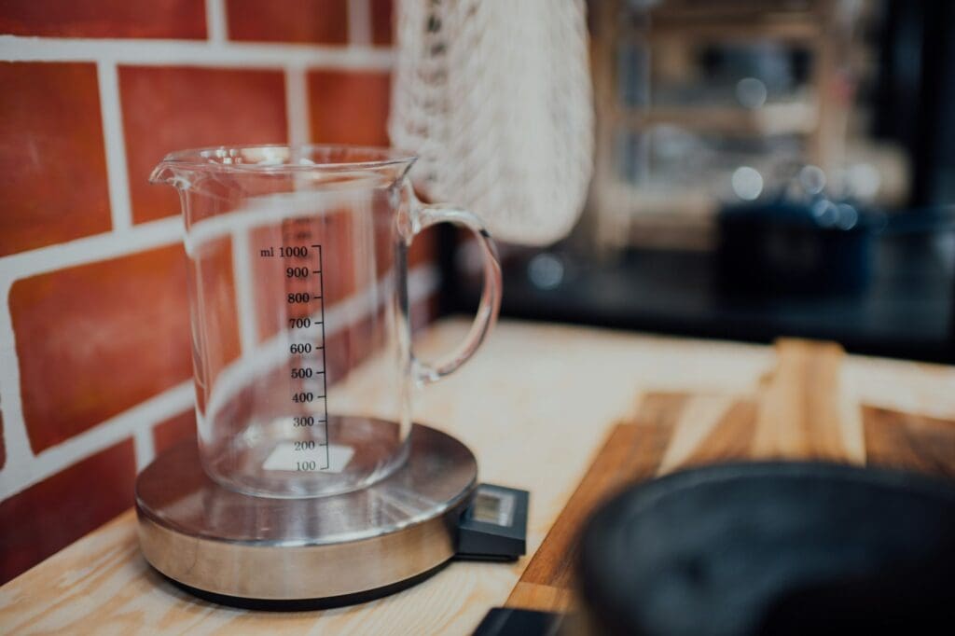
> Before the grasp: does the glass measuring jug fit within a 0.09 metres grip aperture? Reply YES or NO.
NO
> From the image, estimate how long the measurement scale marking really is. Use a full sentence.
The longest visible dimension of the measurement scale marking is 0.11 metres.
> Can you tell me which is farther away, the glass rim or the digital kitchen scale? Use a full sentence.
Between the digital kitchen scale and the glass rim, the one that lies farther from the camera is the glass rim.
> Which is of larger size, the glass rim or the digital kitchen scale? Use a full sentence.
In the comparison of the glass rim and the digital kitchen scale, the larger is the digital kitchen scale.
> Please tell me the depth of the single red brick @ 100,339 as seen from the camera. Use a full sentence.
From the look of it, the single red brick @ 100,339 is 0.70 metres from the camera.
